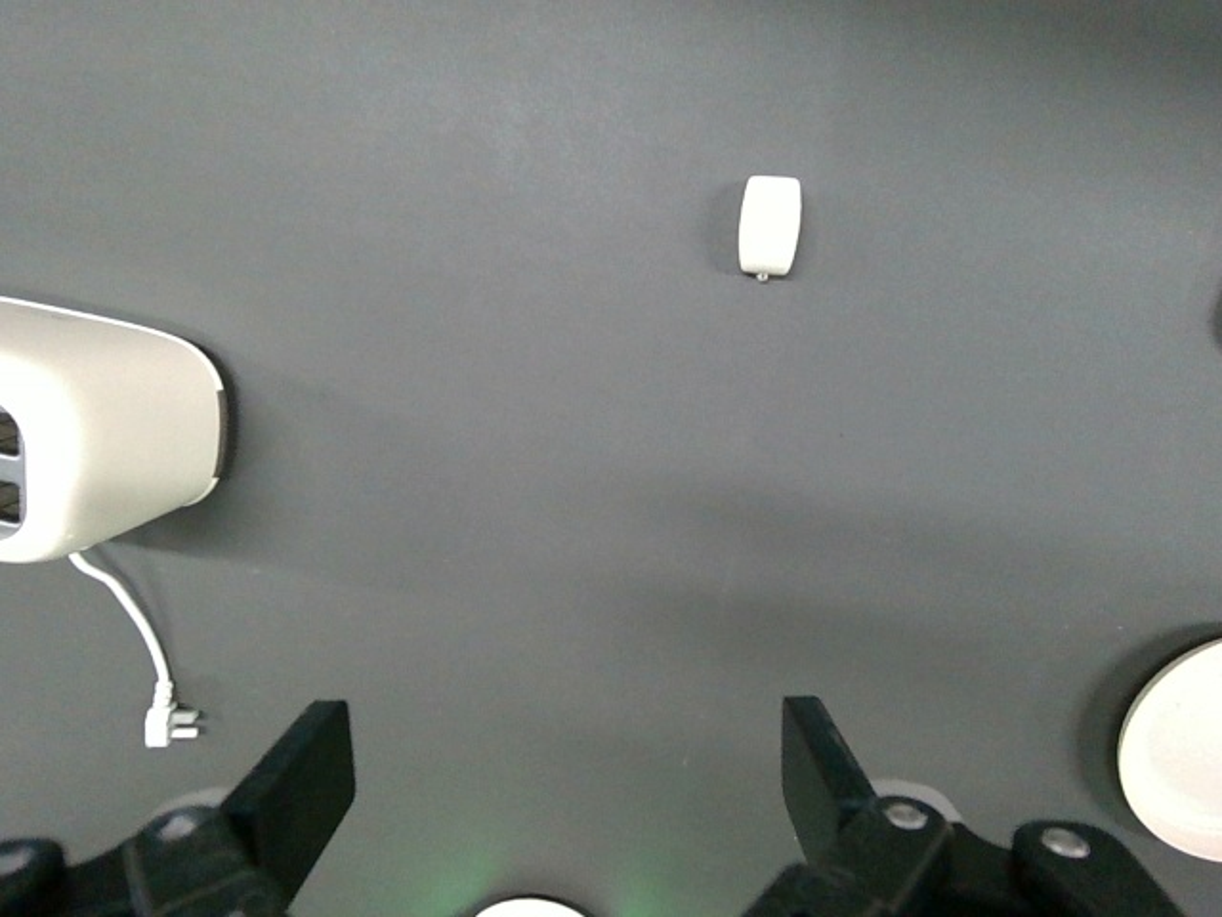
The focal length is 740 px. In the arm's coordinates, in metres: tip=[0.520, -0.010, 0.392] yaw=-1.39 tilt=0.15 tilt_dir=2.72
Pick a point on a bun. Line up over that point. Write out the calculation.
Bun: pixel (770, 226)
Where the gripper would land: (650, 435)
Gap right in the image: about 0.081 m
Gap up in the image: about 0.145 m
Image right, in the arm's axes = (cos(yaw), sin(yaw)) = (cos(-1.39), sin(-1.39)) = (0.180, -0.984)
Image up, in the arm's axes = (-sin(yaw), cos(yaw)) = (0.984, 0.180)
Move = gap right * image right + gap up * image up = 0.081 * (0.180, -0.984) + 0.145 * (0.984, 0.180) = (0.157, -0.054) m
Goal = tip + move = (0.520, -0.010) + (0.157, -0.054) = (0.677, -0.064) m
Length of the move = sqrt(0.157^2 + (-0.054)^2) = 0.166 m
Lined up already (within 0.02 m)? 0.166 >= 0.02, so no
